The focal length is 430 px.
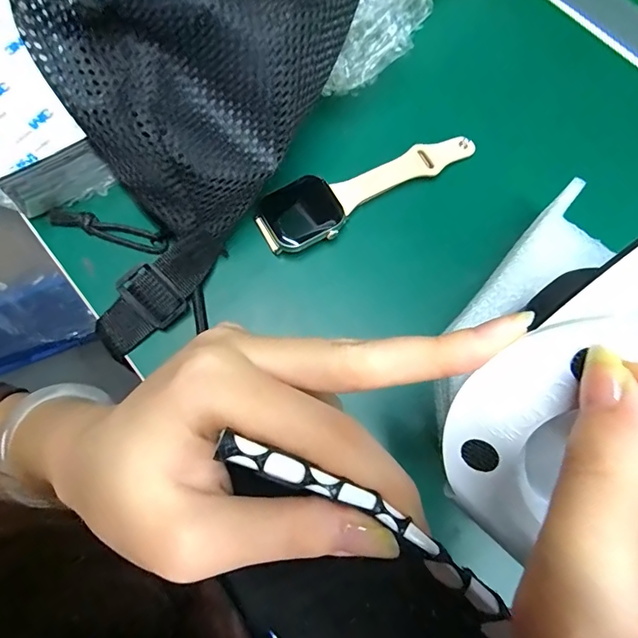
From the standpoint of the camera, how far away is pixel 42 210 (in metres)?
0.235

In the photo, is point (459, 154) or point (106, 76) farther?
point (459, 154)

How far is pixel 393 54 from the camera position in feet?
0.765

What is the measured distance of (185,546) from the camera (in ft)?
0.343

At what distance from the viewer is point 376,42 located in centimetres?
23.3

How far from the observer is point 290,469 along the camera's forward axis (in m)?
0.103

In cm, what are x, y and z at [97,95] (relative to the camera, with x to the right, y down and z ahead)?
(-8.8, -8.9, 17.2)

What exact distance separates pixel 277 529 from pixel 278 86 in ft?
0.645

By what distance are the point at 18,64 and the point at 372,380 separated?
0.247 m

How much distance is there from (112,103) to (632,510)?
8.19 inches

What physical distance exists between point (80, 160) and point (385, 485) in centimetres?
21.4

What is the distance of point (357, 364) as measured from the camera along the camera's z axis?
11.4 cm

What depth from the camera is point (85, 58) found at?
16.5cm

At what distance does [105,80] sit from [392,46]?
147 millimetres

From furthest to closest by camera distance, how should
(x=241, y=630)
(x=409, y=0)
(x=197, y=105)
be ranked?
(x=241, y=630), (x=409, y=0), (x=197, y=105)

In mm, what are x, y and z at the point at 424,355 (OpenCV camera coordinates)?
(27, 9, 110)

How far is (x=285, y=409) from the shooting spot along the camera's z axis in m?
0.109

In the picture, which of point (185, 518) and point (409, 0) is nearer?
point (185, 518)

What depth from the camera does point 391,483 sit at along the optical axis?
10.8 centimetres

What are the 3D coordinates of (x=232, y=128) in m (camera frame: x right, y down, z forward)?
(-0.040, -0.087, 0.197)

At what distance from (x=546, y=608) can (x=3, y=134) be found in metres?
0.271

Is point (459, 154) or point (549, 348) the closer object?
point (549, 348)

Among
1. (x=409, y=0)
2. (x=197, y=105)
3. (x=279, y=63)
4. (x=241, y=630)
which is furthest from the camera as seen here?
(x=241, y=630)
